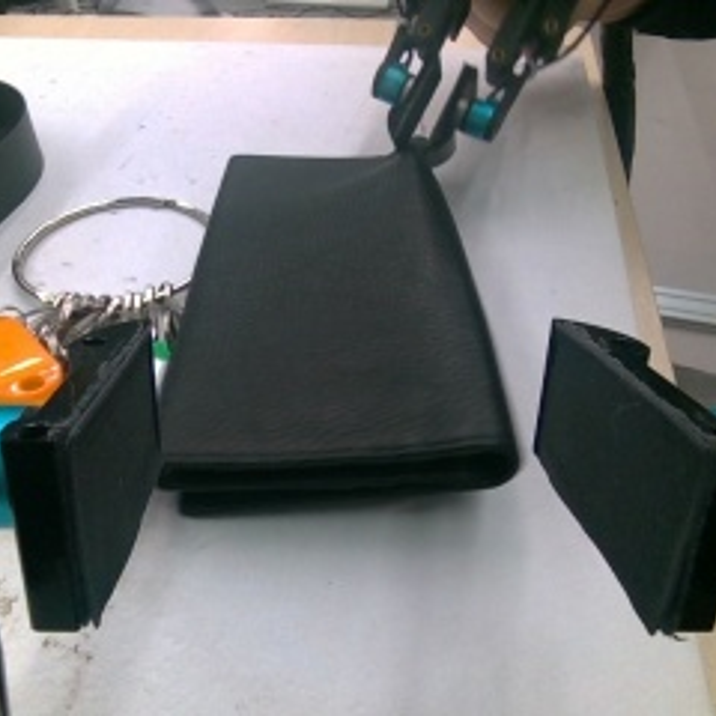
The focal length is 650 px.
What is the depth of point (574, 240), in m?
0.268
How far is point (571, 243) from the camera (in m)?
0.265
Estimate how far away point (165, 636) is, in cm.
16.0
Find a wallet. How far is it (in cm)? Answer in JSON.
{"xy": [332, 392], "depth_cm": 18.2}
